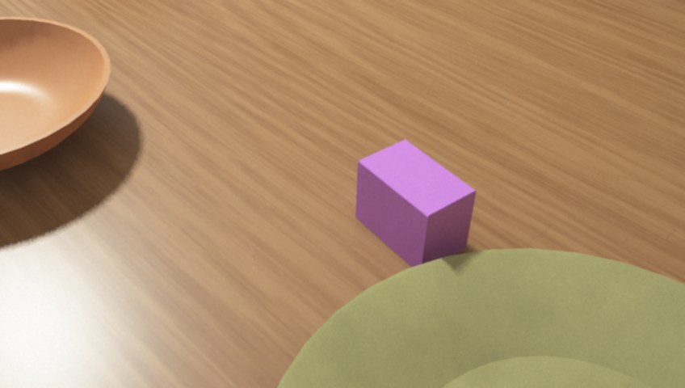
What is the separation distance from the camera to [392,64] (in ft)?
1.552

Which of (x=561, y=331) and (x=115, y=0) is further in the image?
(x=115, y=0)

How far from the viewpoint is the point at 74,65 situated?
431mm

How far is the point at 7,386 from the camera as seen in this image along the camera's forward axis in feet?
0.926

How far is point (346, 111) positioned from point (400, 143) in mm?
90

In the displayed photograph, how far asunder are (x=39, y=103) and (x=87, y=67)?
0.034 meters

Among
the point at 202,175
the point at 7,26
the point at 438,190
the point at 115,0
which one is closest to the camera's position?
the point at 438,190

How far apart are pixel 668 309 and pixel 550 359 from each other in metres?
0.054

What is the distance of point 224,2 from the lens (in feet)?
1.758

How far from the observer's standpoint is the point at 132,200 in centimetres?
36.7

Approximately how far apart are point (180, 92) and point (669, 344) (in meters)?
0.299

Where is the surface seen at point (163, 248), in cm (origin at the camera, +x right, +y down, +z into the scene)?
(-8.3, 2.5, 34.1)

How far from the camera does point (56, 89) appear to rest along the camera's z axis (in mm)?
430

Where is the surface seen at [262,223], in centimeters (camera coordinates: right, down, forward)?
(-3.9, 1.4, 35.5)

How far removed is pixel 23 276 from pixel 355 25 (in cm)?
28.6

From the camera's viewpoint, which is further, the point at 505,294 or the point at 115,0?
the point at 115,0

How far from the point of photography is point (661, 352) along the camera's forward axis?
0.950ft

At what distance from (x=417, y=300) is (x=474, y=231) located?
0.224ft

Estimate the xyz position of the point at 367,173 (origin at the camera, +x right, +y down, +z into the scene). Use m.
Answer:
(0.012, -0.009, 0.334)

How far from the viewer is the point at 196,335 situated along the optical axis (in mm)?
303

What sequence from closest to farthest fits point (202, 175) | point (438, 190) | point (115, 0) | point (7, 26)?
point (438, 190) → point (202, 175) → point (7, 26) → point (115, 0)

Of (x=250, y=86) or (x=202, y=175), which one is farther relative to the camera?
(x=250, y=86)

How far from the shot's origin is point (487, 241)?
34.9 cm
